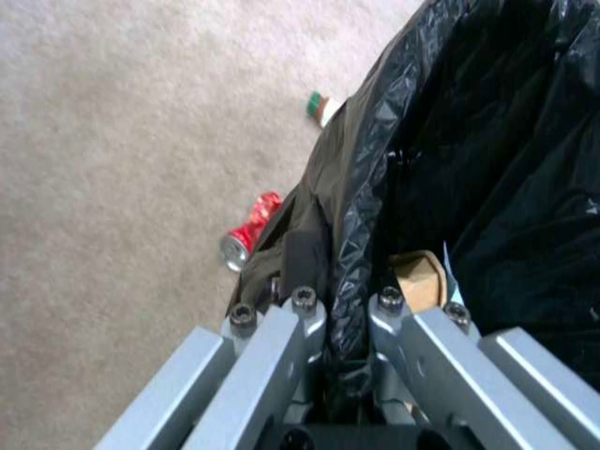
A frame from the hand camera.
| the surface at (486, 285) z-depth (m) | 0.216 |
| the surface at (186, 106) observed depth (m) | 0.596 |
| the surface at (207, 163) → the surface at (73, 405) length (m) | 0.332 |
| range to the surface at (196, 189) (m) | 0.530 |
